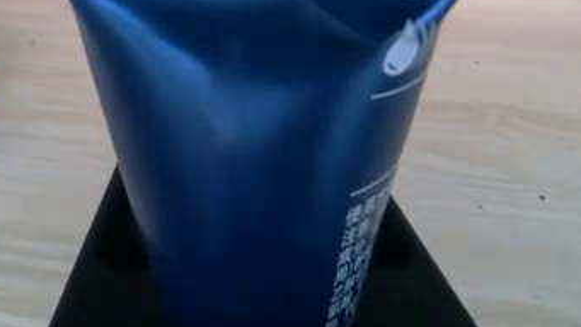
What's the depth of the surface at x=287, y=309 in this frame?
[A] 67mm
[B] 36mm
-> A
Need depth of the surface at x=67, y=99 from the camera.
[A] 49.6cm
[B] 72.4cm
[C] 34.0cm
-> C
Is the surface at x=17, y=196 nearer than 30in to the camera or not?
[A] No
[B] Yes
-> B
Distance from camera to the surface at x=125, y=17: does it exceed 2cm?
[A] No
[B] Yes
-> B
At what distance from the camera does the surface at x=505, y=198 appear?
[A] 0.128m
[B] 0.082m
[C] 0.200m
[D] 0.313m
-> D
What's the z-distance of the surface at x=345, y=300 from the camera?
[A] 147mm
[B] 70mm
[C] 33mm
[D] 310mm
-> B
